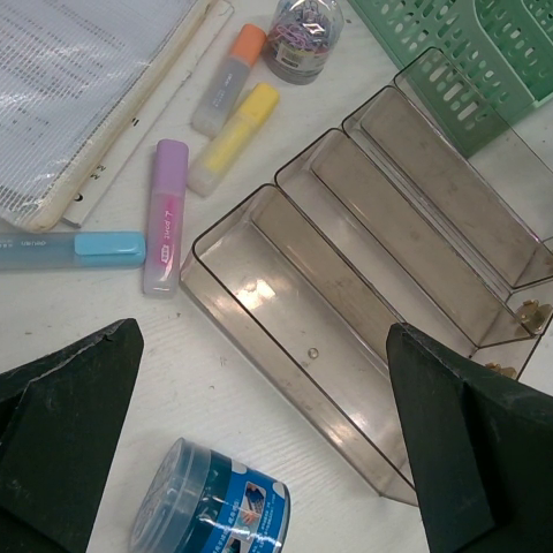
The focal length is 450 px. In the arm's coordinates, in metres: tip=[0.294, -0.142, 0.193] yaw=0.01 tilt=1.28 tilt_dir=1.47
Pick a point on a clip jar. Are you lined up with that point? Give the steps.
Clip jar: pixel (305, 35)
Spot straight below the gripper: (176, 394)
Gap right in the image ≈ 0.073 m
Gap up in the image ≈ 0.295 m
Image right, in the arm's axes = (cos(yaw), sin(yaw)) = (cos(0.01), sin(0.01)) = (1.000, 0.010)
Image up, in the arm's axes = (-sin(yaw), cos(yaw)) = (-0.010, 1.000)
Move = gap right × image right + gap up × image up = 0.073 × (1.000, 0.010) + 0.295 × (-0.010, 1.000) = (0.070, 0.296) m
Target = tip + move = (0.294, -0.142) + (0.070, 0.296) = (0.364, 0.154) m
Distance to move = √(0.070² + 0.296²) = 0.304 m
Lined up (within 0.02 m)? 0.304 ≥ 0.02, so no
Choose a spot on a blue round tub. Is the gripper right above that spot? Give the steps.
Blue round tub: pixel (213, 507)
Spot straight below the gripper: (176, 394)
Gap right in the image ≈ 0.015 m
Gap up in the image ≈ -0.063 m
Image right, in the arm's axes = (cos(yaw), sin(yaw)) = (cos(0.01), sin(0.01)) = (1.000, 0.010)
Image up, in the arm's axes = (-sin(yaw), cos(yaw)) = (-0.010, 1.000)
Move = gap right × image right + gap up × image up = 0.015 × (1.000, 0.010) + (-0.063) × (-0.010, 1.000) = (0.016, -0.063) m
Target = tip + move = (0.294, -0.142) + (0.016, -0.063) = (0.310, -0.205) m
Distance to move = √(0.016² + (-0.063)²) = 0.065 m
Lined up (within 0.02 m)? 0.065 ≥ 0.02, so no
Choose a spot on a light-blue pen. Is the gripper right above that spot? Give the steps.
Light-blue pen: pixel (45, 249)
Spot straight below the gripper: (176, 394)
Gap right in the image ≈ -0.093 m
Gap up in the image ≈ 0.084 m
Image right, in the arm's axes = (cos(yaw), sin(yaw)) = (cos(0.01), sin(0.01)) = (1.000, 0.010)
Image up, in the arm's axes = (-sin(yaw), cos(yaw)) = (-0.010, 1.000)
Move = gap right × image right + gap up × image up = -0.093 × (1.000, 0.010) + 0.084 × (-0.010, 1.000) = (-0.094, 0.083) m
Target = tip + move = (0.294, -0.142) + (-0.094, 0.083) = (0.200, -0.059) m
Distance to move = √((-0.094)² + 0.083²) = 0.125 m
Lined up (within 0.02 m)? 0.125 ≥ 0.02, so no
